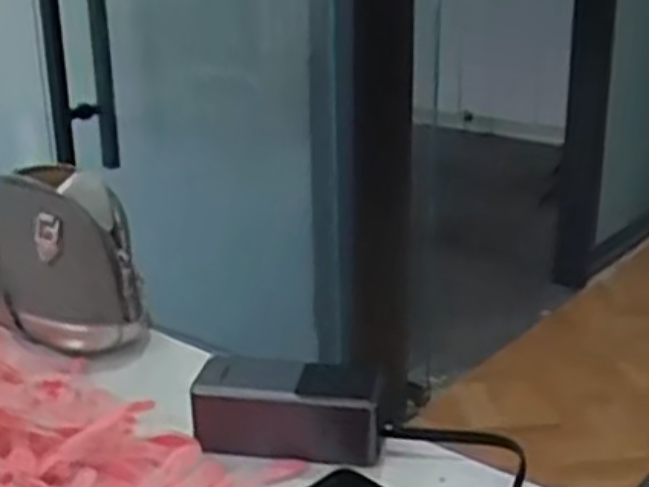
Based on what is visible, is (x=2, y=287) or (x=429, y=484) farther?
(x=2, y=287)

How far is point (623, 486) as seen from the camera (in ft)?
6.535

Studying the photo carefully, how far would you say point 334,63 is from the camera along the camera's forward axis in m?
1.396

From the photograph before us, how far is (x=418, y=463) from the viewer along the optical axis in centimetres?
64.9

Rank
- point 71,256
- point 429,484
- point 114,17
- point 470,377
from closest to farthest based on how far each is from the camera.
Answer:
point 429,484
point 71,256
point 114,17
point 470,377

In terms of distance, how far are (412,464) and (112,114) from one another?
1.577 m

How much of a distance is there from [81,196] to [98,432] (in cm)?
20.7

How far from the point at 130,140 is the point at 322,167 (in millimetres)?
695

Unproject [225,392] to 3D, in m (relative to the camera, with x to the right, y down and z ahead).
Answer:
(-0.066, 0.099, 0.637)

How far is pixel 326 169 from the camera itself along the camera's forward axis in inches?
61.09

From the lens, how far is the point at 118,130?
6.880 ft

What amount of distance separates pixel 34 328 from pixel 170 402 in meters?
0.142

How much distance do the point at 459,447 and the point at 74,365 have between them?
0.303 m

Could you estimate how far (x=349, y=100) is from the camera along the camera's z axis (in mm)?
1470

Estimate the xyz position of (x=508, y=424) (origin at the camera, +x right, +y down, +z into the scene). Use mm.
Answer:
(403, 397, 2116)

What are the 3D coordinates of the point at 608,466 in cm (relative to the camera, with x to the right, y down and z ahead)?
(59.0, 46.3, 201.7)

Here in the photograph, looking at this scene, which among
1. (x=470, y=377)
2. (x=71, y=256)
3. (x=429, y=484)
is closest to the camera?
(x=429, y=484)

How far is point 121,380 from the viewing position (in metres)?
0.764

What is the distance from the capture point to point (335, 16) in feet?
4.346

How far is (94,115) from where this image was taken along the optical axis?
6.801ft

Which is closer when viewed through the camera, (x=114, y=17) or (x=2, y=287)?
(x=2, y=287)

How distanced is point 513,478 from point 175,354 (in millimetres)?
302

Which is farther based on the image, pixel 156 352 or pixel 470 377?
pixel 470 377
